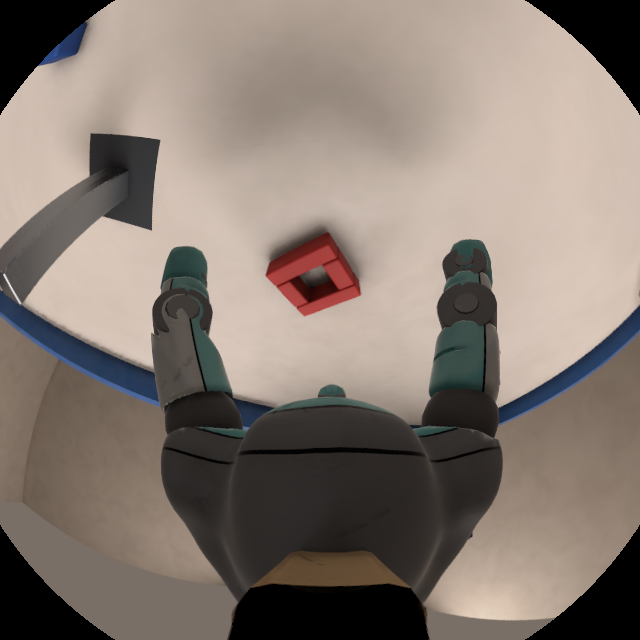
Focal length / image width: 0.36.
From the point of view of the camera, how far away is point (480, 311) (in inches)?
2.49

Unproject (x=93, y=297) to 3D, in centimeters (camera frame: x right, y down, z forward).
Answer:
(-34.2, -3.4, 22.3)

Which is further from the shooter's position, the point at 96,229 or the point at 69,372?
the point at 69,372

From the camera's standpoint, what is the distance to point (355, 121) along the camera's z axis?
10.4 cm

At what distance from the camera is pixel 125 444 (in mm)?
2462

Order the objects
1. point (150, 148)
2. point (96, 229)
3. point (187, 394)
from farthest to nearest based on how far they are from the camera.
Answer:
point (96, 229) → point (150, 148) → point (187, 394)

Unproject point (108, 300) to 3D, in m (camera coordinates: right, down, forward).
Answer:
(-0.304, -0.028, 0.229)

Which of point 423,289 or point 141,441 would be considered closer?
point 423,289

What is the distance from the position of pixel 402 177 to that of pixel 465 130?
0.206 feet

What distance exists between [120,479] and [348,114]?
15.449ft

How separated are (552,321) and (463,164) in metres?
0.335

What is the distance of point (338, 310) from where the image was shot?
9.46 inches

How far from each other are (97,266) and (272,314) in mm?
241

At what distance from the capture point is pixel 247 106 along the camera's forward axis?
0.308 feet

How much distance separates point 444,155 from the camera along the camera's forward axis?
0.113 meters

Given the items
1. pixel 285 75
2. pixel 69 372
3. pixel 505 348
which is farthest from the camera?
pixel 69 372

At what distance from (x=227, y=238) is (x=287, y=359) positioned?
0.646ft

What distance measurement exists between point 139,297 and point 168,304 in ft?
0.783

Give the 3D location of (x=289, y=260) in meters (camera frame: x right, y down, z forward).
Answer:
(-0.024, -0.046, 0.172)

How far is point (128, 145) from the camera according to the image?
9.5 cm

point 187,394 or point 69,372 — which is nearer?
point 187,394

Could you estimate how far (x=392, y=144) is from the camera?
0.373ft

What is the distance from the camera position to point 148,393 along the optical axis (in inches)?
14.72
